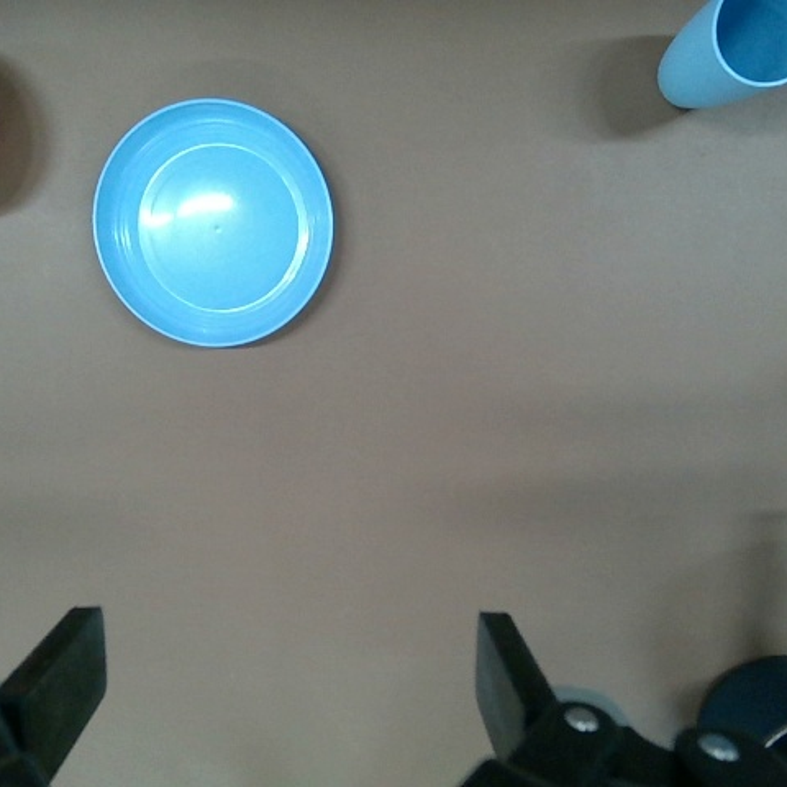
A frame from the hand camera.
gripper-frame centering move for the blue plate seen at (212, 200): 92 mm left; 180 mm up
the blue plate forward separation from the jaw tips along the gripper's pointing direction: 397 mm
